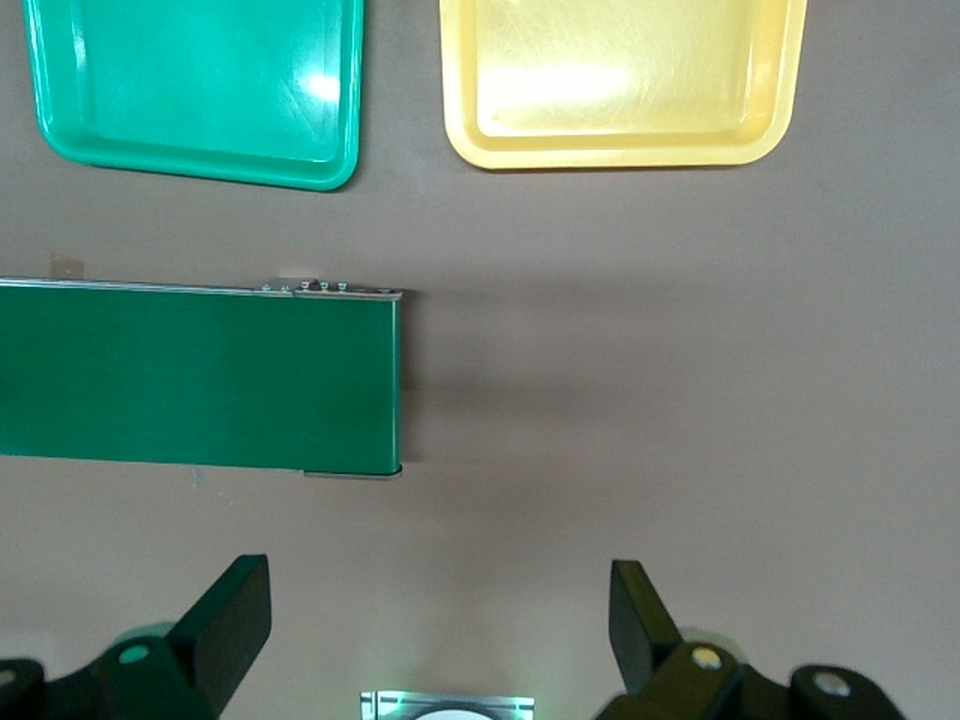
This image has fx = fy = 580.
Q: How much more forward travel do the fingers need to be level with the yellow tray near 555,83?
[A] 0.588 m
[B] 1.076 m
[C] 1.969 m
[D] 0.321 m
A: D
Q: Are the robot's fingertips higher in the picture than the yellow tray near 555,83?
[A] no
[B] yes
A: A
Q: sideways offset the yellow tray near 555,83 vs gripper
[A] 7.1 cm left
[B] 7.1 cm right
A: B
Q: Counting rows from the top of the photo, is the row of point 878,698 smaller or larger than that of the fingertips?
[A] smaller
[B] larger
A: B
